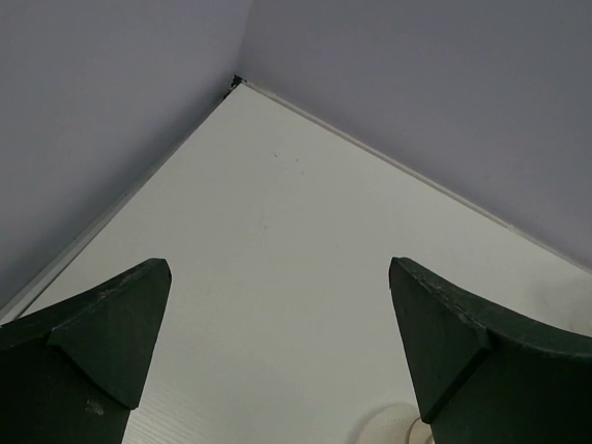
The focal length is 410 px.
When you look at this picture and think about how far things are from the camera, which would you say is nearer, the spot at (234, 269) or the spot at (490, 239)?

spot at (234, 269)

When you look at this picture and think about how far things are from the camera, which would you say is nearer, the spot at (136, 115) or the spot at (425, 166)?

spot at (136, 115)

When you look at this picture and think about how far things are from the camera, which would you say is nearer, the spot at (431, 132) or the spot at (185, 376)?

spot at (185, 376)

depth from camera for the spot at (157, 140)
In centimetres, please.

57.9

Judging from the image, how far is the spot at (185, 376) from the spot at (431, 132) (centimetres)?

55.3

